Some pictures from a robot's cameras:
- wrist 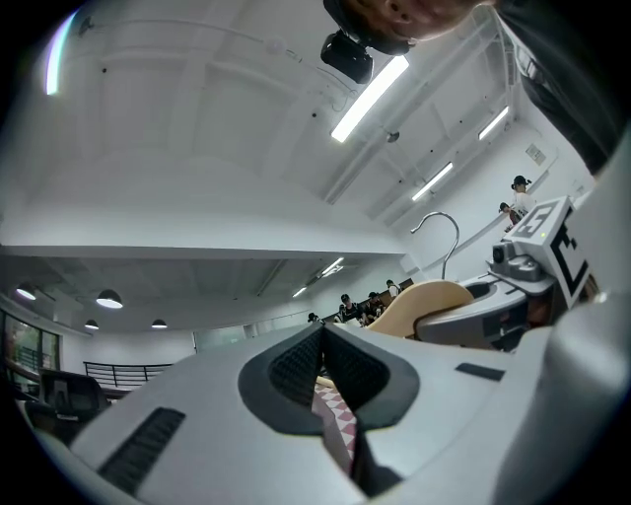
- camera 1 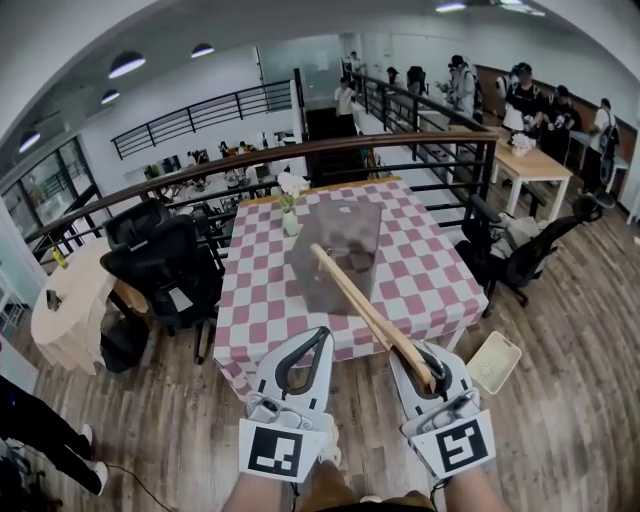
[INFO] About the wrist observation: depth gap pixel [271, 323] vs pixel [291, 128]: 3.68 m
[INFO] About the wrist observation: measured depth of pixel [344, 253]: 2.43 m
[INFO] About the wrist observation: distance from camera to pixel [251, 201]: 1.87 m
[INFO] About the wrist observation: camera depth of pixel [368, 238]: 3.12 m
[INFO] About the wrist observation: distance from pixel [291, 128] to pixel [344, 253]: 2.10 m
